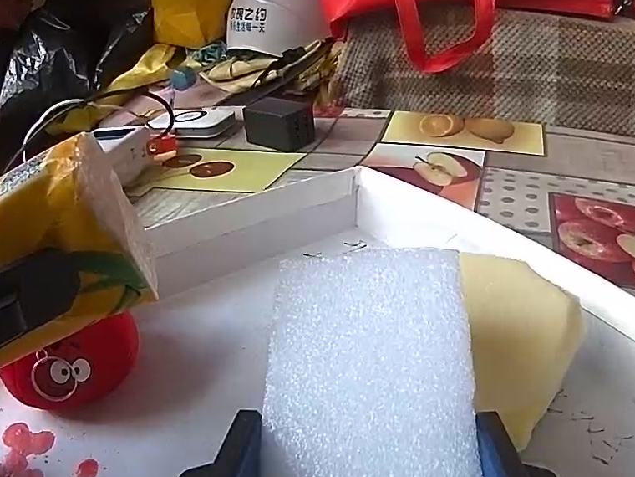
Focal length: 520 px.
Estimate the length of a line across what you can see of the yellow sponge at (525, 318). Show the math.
Physical size: about 6.0 cm
Opposite edges: (519, 260), (536, 424)
Apparent size = sqrt((536 - 519)^2 + (424 - 260)^2) = 165 px
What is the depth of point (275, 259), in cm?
29.6
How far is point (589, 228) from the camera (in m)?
0.333
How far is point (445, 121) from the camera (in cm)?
50.8
